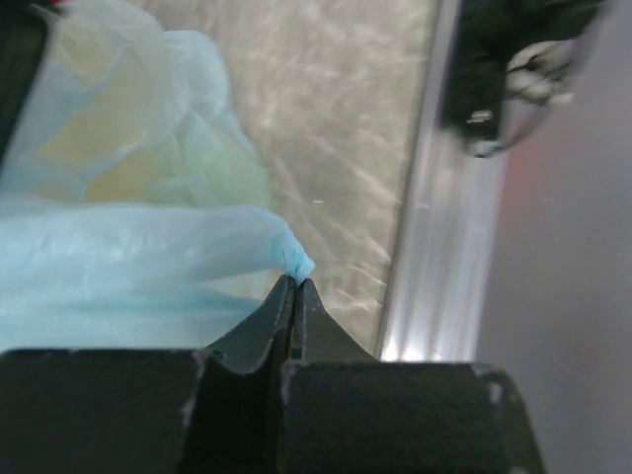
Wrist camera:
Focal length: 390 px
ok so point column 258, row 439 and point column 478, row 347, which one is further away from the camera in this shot point column 478, row 347
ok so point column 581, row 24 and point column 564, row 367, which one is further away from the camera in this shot point column 564, row 367
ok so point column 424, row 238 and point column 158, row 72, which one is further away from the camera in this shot point column 424, row 238
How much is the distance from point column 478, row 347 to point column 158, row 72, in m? 0.360 m
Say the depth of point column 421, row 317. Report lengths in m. 0.345 m
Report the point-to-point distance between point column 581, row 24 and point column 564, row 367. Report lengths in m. 0.311 m
